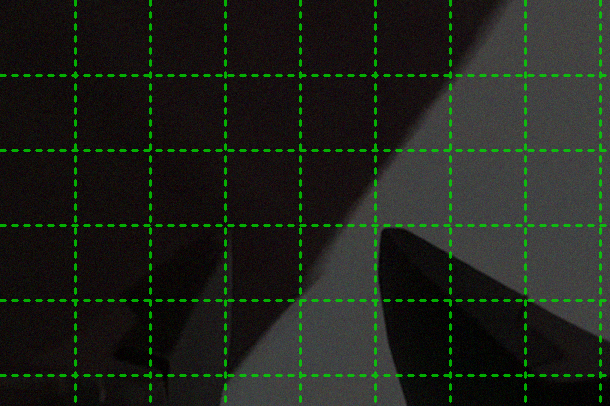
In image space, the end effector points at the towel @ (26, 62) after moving up.
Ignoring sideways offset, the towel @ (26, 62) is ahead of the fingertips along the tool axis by 61 millimetres.
